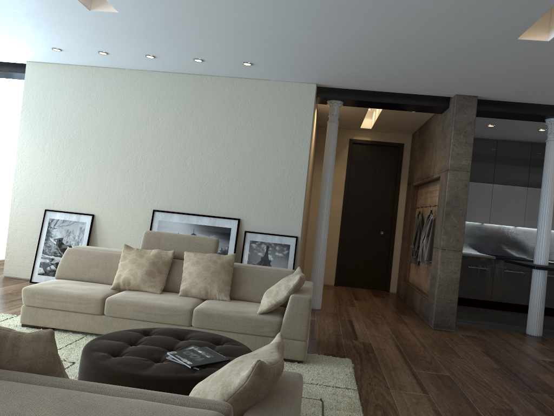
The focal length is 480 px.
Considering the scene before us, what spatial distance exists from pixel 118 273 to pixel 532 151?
24.5 ft

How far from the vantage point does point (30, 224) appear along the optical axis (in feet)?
21.6

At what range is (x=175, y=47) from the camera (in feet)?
17.8

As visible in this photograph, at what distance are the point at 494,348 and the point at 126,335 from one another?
418 centimetres

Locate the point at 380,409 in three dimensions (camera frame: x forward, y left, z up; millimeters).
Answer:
(3269, -702, -1373)

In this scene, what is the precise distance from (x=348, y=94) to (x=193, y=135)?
2.16 metres

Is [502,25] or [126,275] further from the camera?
[126,275]

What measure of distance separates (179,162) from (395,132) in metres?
4.48

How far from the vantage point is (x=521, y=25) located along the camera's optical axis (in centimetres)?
393

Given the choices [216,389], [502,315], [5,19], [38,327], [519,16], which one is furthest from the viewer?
[502,315]

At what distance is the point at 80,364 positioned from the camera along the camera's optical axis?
8.98 ft

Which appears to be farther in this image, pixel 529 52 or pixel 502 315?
pixel 502 315

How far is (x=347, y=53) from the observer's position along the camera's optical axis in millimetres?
5036

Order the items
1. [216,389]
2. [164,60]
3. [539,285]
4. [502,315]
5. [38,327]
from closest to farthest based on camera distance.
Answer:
[216,389], [38,327], [164,60], [539,285], [502,315]

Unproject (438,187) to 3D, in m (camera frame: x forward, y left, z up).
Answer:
(6.98, -2.35, 0.30)

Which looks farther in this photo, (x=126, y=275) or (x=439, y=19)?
(x=126, y=275)

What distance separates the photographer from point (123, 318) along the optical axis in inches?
165

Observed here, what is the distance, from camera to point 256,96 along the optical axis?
634 cm

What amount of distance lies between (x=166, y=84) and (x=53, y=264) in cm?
284

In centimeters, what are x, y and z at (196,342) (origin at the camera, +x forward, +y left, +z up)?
(314, 53, -88)

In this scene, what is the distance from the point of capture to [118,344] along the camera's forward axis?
115 inches

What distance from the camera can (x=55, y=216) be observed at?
21.4 ft

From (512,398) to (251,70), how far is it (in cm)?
447
